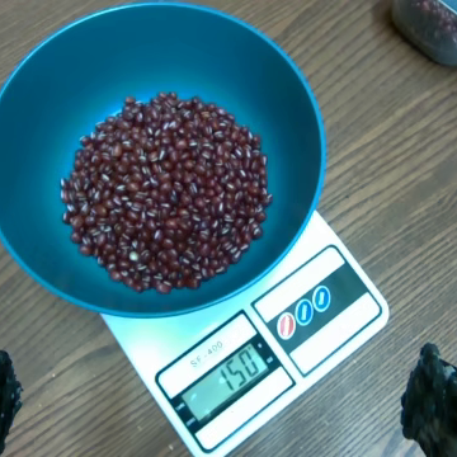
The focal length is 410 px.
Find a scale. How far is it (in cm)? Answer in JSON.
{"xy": [226, 359], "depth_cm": 25.3}
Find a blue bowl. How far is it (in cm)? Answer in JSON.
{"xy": [142, 50], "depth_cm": 24.5}
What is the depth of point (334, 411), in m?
0.263
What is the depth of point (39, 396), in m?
0.263
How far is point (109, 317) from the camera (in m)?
0.257
